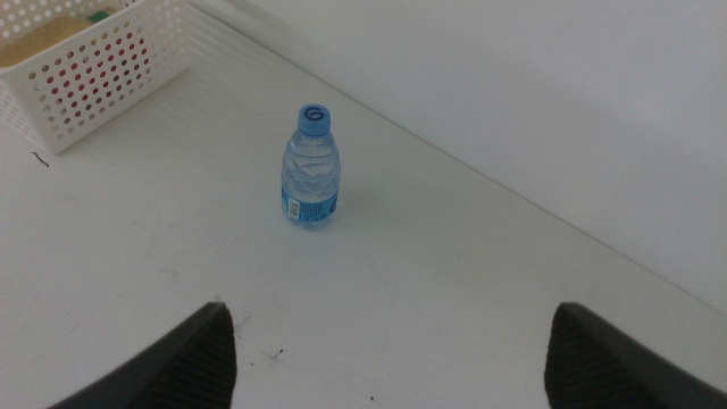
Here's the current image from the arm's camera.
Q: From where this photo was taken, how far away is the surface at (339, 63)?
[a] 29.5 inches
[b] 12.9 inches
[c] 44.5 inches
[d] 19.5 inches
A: [a]
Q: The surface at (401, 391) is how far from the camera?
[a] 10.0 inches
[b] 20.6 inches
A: [b]
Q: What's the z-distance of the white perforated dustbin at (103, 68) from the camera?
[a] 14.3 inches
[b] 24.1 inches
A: [b]
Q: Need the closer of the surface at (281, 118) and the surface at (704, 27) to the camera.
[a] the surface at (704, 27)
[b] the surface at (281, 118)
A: [a]
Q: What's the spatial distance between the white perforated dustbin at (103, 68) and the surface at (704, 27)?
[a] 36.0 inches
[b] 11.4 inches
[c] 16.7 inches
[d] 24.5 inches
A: [d]
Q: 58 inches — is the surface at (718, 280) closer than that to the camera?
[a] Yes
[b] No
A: [a]
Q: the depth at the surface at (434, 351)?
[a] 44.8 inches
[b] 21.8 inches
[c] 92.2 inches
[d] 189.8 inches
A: [b]
